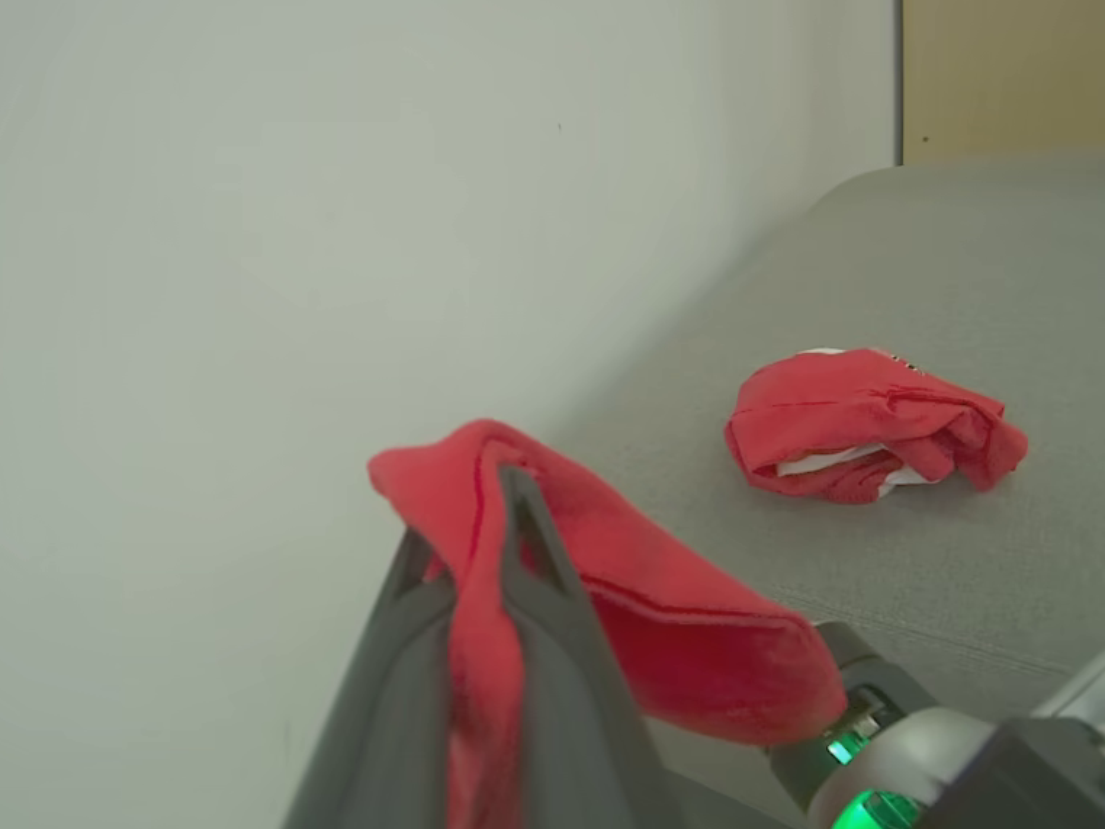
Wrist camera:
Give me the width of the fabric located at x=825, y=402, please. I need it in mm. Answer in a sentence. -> The span of the fabric located at x=825, y=402 from edge to edge is 100 millimeters.
